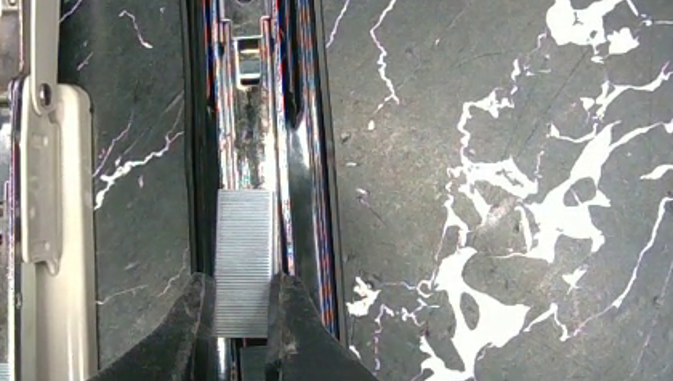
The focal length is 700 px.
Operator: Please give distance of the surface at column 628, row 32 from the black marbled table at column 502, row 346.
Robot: Around 9.0 cm
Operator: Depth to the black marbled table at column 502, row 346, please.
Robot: Around 18.8 cm
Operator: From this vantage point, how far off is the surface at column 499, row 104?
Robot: Around 19.0 cm
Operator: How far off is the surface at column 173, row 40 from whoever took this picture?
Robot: Around 19.0 cm
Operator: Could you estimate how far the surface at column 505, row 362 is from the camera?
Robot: Around 18.8 cm
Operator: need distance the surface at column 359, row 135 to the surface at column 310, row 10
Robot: Around 3.5 cm
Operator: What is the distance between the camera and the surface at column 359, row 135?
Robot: Around 18.9 cm
